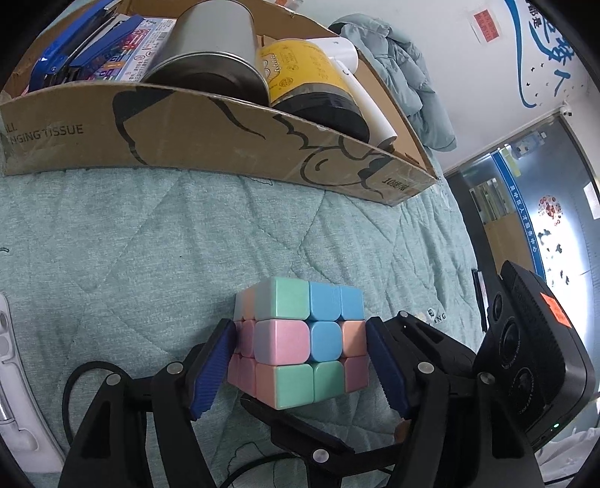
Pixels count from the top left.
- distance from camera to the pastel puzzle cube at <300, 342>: 10 cm
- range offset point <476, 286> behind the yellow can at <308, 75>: 35 cm
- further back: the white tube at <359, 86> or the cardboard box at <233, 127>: The white tube
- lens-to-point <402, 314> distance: 15 cm
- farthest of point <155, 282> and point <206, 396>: Point <155, 282>
